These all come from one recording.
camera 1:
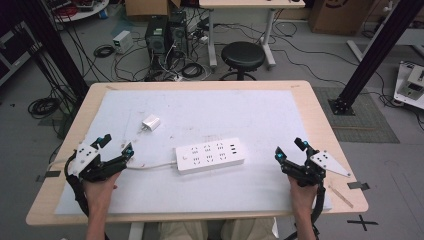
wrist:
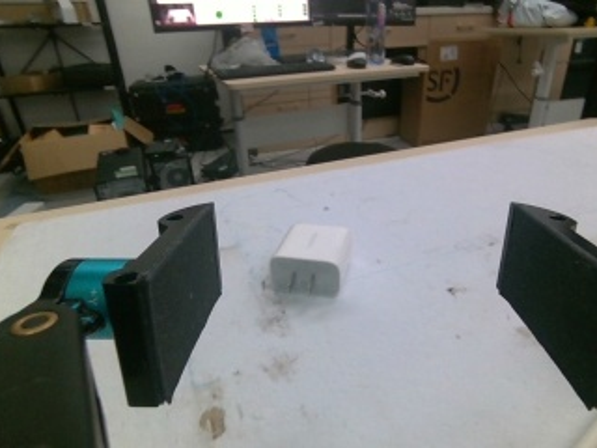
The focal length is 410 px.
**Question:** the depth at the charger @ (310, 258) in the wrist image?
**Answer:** It's about 0.259m away.

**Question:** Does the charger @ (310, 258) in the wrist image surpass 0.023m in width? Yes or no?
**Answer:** yes

